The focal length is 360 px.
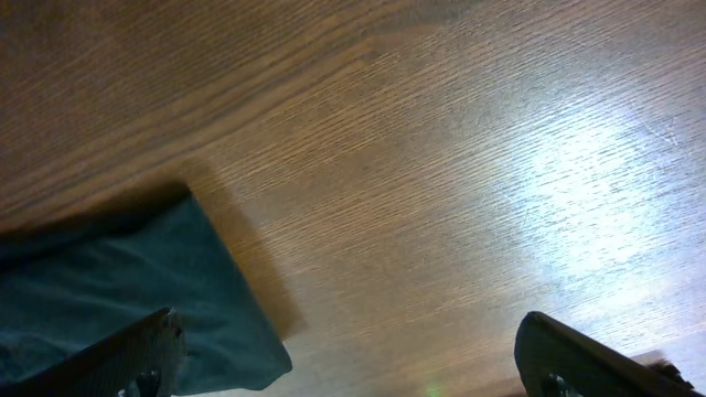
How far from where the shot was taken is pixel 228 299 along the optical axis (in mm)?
260

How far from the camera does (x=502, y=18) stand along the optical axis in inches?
7.00

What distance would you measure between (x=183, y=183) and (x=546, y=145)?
0.716 feet

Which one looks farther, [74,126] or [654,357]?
[654,357]

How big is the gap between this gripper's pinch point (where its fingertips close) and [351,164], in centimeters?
13.0

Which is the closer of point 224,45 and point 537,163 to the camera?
point 224,45

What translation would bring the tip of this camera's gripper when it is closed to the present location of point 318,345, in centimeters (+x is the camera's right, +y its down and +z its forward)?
(-2.5, 8.2, 18.7)

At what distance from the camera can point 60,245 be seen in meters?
0.243

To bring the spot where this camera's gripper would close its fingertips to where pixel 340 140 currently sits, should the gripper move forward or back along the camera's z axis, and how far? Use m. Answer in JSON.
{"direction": "forward", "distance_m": 0.112}

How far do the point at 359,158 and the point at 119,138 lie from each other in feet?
0.461

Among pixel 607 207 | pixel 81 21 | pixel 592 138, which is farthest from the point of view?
pixel 607 207

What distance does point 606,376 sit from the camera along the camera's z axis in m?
0.064

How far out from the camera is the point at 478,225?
23.2 centimetres

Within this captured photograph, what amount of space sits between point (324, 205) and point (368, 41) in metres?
0.099

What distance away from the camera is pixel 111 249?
241mm

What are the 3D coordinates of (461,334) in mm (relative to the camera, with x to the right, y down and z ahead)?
(86, 106, 275)

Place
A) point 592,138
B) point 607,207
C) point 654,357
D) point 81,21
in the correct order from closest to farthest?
point 81,21
point 592,138
point 607,207
point 654,357

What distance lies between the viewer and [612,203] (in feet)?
0.732

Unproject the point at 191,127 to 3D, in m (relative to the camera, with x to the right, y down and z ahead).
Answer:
(-0.091, -0.040, 0.204)

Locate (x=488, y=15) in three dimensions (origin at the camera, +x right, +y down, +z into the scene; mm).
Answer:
(69, -90, 177)

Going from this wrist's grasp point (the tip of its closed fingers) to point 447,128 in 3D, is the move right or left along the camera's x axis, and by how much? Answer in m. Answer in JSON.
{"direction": "right", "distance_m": 0.056}

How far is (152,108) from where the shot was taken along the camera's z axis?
200 mm

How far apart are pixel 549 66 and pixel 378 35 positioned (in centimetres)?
9.2

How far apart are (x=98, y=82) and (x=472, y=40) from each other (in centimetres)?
20.1

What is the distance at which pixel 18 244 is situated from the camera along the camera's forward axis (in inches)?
9.55

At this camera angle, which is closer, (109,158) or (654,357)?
(109,158)
